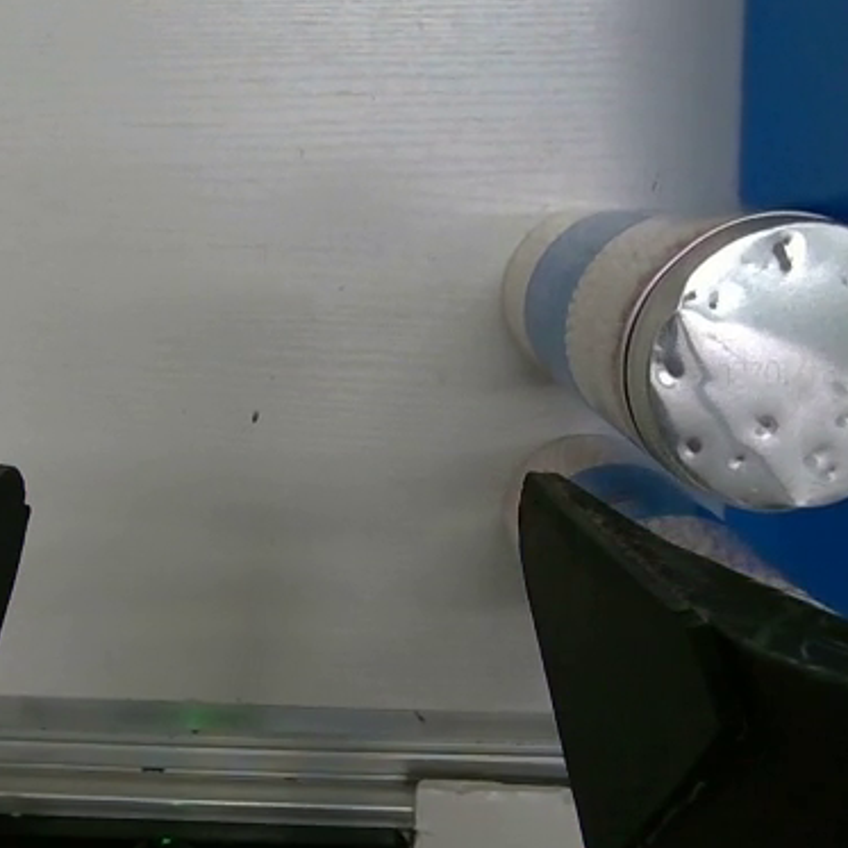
The metal table-edge rail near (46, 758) lies to the gripper's left.
